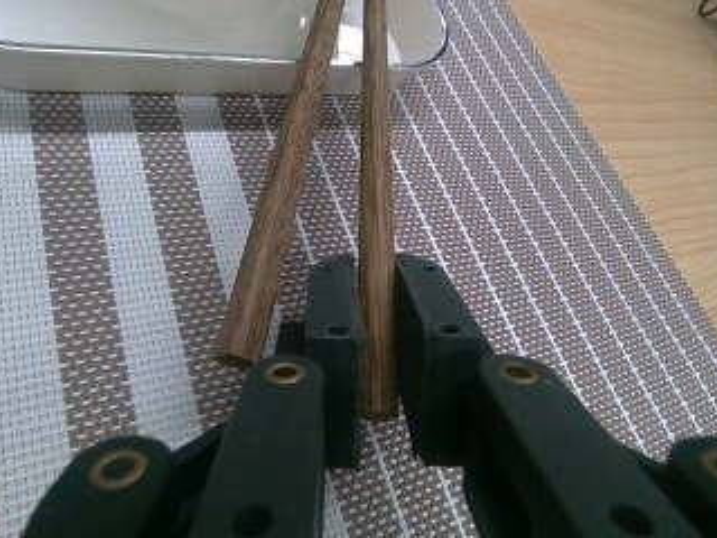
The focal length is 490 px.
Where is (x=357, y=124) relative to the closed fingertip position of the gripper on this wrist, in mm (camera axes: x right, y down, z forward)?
(-2, -52, 36)

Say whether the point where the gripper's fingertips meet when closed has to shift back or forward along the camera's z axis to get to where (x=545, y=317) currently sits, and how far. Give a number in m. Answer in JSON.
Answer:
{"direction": "forward", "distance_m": 0.031}

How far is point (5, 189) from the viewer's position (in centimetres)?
9.7

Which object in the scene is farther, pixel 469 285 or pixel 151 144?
pixel 469 285

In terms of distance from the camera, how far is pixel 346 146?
144 mm

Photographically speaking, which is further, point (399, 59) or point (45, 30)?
point (399, 59)

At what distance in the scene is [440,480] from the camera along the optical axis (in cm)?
10.9

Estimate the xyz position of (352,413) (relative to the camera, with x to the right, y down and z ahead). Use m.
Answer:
(-0.001, 0.022, 0.076)

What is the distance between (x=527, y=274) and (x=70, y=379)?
0.405 feet

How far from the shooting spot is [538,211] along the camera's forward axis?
0.166 meters

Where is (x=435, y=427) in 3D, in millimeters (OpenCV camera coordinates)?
(12, 25, 78)

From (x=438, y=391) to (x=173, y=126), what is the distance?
0.093 meters

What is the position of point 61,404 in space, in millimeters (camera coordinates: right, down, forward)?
(-54, 25, 84)

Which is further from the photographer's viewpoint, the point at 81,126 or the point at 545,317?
the point at 545,317

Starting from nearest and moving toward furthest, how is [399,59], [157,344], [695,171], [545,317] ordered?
[157,344]
[545,317]
[399,59]
[695,171]

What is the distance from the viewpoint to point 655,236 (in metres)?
0.189

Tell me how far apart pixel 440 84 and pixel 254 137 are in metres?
0.081

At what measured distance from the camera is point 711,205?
0.719ft

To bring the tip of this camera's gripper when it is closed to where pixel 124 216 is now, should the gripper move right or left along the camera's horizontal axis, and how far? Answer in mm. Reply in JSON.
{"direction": "left", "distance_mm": 54}

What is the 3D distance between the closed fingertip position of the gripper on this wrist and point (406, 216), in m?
0.037

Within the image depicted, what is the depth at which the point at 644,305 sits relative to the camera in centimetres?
16.7

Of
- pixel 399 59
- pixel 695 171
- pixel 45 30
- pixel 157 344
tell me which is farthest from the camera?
pixel 695 171

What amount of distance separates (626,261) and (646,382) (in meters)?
0.044

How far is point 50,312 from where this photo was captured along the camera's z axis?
90mm

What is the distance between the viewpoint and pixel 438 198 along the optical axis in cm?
15.0

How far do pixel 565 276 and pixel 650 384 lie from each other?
0.039m

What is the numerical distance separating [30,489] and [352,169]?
106 mm
